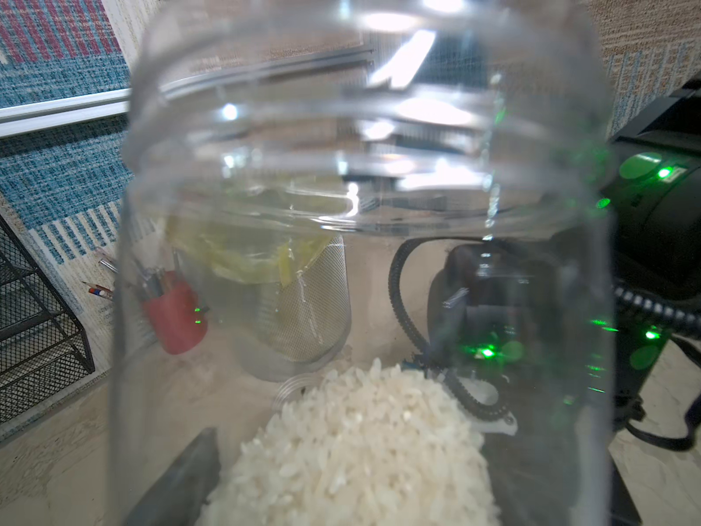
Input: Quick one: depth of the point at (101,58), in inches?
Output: about 16.1 in
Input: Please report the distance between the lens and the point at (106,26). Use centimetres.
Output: about 40.3 cm
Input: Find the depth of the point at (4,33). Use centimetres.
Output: about 34.0 cm
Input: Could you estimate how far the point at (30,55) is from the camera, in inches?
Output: about 14.2 in
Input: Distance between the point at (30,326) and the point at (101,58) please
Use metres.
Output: about 0.395 m
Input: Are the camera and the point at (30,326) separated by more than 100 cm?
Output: nope
